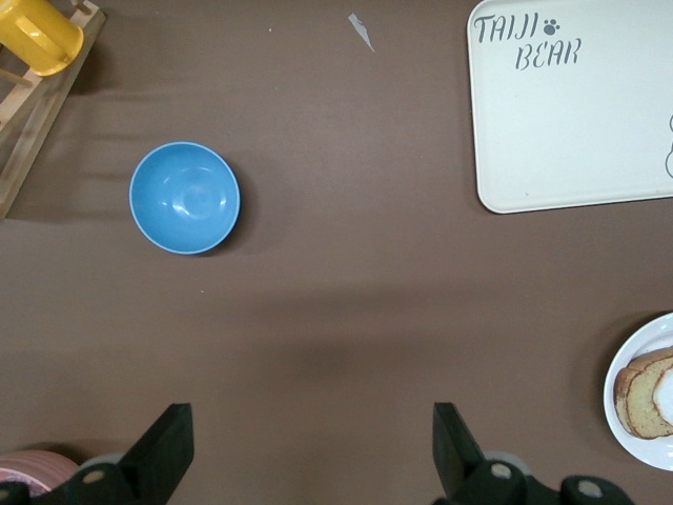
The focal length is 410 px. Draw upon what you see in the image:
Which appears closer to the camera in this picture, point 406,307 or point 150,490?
point 150,490

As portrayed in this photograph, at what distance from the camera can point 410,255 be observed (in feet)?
1.778

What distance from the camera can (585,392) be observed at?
557 millimetres

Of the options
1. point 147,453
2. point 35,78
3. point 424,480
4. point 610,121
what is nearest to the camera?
point 147,453

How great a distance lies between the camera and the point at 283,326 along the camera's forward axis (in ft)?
1.825

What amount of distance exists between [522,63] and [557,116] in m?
0.081

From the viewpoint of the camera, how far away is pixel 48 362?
57.1 centimetres

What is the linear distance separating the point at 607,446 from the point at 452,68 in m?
0.557

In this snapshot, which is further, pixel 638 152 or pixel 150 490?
pixel 638 152

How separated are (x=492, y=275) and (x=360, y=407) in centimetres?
25.6

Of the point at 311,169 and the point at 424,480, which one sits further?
the point at 424,480

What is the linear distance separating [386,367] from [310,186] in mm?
266

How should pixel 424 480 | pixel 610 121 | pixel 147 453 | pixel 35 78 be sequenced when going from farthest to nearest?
pixel 424 480 > pixel 610 121 > pixel 35 78 > pixel 147 453

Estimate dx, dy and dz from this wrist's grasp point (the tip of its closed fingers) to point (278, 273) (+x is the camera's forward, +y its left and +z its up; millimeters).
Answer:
(384, 73, 41)

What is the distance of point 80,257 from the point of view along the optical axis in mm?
553

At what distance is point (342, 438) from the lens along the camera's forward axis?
0.571m

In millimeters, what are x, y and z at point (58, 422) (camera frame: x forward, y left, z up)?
(580, 405, -237)

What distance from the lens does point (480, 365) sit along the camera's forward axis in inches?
21.87

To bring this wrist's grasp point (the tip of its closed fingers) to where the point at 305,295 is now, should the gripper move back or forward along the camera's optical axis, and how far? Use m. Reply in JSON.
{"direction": "forward", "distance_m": 0.387}

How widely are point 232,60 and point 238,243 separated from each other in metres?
0.236

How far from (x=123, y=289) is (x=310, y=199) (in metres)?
0.286

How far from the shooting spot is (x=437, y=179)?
531 millimetres

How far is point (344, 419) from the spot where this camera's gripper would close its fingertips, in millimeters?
436

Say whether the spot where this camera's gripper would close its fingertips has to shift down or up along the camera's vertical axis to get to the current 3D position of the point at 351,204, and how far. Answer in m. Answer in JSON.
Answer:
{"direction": "up", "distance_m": 0.131}

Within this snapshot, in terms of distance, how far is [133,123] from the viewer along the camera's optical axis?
53.2cm

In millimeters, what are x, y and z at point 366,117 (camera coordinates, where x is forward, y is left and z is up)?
(524, -34, 180)

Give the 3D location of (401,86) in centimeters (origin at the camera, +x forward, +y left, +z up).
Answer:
(51.9, -7.8, 21.8)
